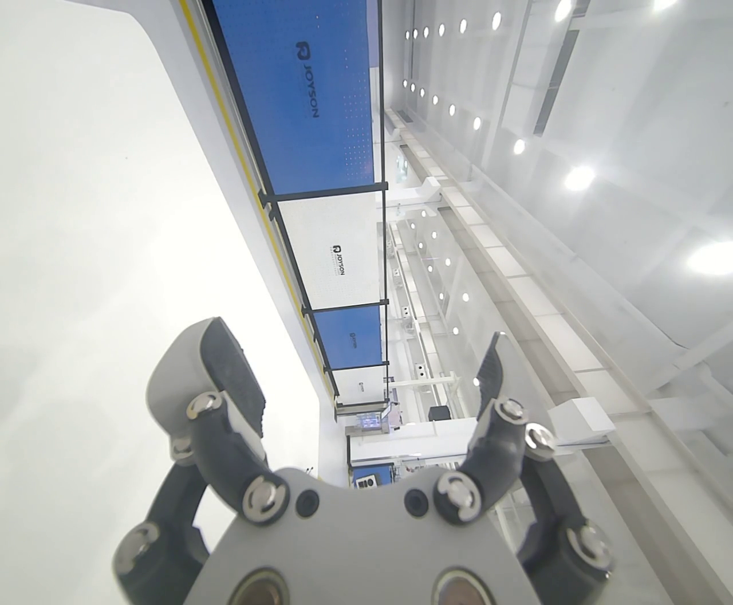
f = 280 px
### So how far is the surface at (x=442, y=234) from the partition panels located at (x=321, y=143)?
~4.37 m

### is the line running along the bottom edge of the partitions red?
no, that line is yellow.

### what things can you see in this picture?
gripper, partition panels, ceiling lights, white surface

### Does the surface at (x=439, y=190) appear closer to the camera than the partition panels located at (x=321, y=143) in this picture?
no

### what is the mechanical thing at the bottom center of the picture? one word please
gripper

